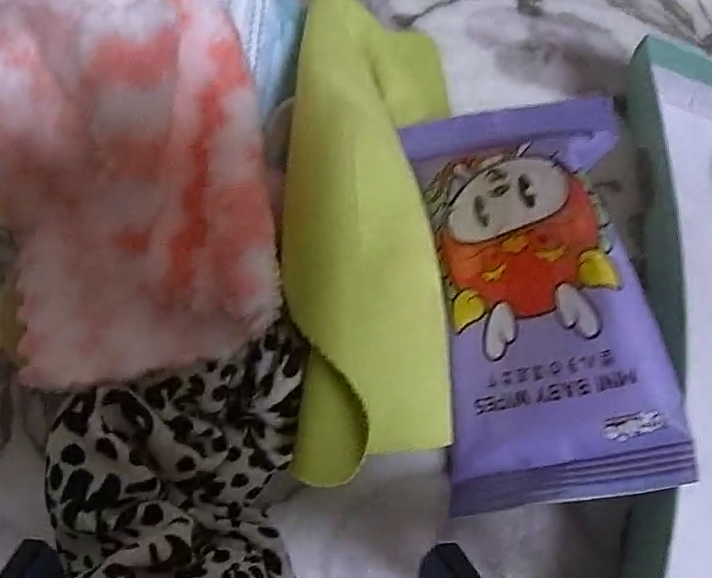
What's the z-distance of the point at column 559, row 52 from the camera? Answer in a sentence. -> The camera is separated from the point at column 559, row 52 by 21.0 centimeters.
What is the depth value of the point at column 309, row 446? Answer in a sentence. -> The camera depth at the point at column 309, row 446 is 11.3 centimeters.
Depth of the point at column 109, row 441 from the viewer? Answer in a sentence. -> From where the picture was taken, the point at column 109, row 441 is about 10.2 centimeters away.
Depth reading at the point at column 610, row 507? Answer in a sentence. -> The point at column 610, row 507 lies at roughly 13.4 centimeters from the camera.
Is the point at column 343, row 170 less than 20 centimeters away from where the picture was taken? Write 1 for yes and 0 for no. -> 1
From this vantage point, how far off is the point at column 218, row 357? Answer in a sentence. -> The range from the camera to the point at column 218, row 357 is 11.0 centimeters.
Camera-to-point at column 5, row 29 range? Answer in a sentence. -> In this image, the depth of the point at column 5, row 29 is roughly 12.3 centimeters.
